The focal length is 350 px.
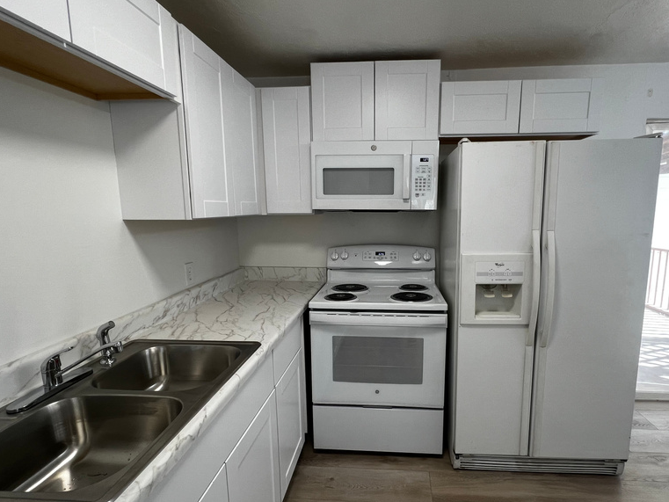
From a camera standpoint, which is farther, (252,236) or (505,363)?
(252,236)

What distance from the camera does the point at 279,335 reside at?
1.57 meters

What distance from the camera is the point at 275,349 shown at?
1.58 m

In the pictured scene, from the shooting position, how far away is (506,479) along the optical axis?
71.4 inches

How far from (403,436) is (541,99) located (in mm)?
2194

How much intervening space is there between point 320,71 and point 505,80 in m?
1.16

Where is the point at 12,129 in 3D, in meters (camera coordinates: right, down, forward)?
(-0.96, -0.36, 1.18)

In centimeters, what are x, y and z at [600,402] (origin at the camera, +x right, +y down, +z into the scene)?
(145, 82, 172)

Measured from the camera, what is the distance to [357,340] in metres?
2.01

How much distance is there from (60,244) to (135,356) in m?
0.48

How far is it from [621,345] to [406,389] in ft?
3.82

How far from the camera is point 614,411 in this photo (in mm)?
1717

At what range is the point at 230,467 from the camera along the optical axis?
1.13 metres

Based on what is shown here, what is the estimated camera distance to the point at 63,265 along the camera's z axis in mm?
1321

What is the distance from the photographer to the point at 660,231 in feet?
7.84

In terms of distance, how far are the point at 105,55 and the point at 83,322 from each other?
0.92 meters

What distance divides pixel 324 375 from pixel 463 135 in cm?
170

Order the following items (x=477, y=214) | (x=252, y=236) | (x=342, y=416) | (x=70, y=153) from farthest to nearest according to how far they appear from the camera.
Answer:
(x=252, y=236) → (x=342, y=416) → (x=477, y=214) → (x=70, y=153)

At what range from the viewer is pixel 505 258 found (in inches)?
68.2

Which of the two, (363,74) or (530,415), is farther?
(363,74)

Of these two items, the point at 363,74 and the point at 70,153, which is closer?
the point at 70,153

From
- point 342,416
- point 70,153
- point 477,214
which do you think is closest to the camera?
point 70,153

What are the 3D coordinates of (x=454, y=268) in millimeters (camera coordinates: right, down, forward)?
(679, 101, 1876)
